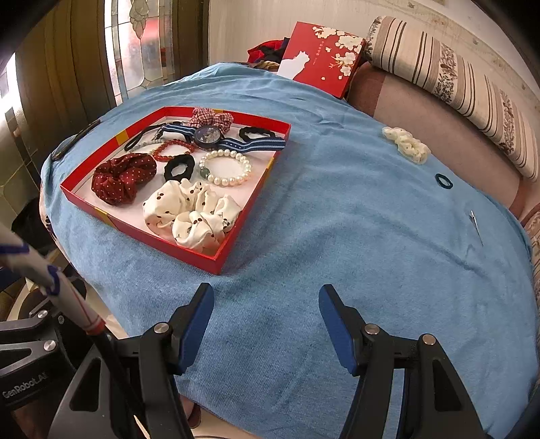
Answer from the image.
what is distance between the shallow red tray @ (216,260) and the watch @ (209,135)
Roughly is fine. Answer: 8 inches
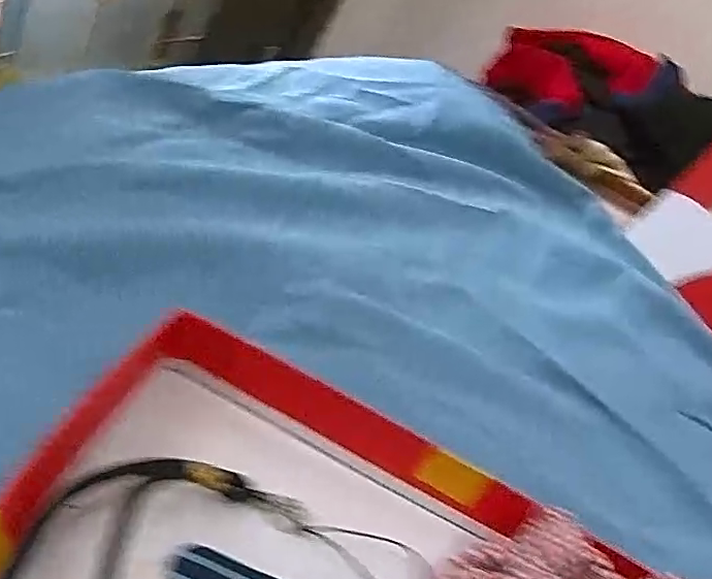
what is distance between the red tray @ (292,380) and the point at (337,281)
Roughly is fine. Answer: 4 inches
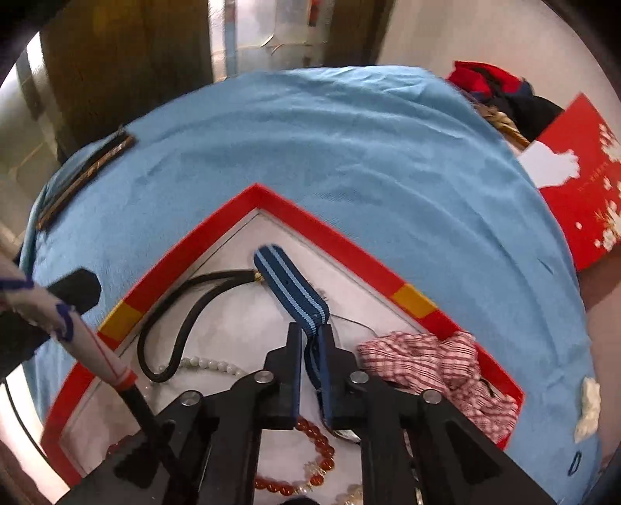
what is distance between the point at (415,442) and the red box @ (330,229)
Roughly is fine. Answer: 4 inches
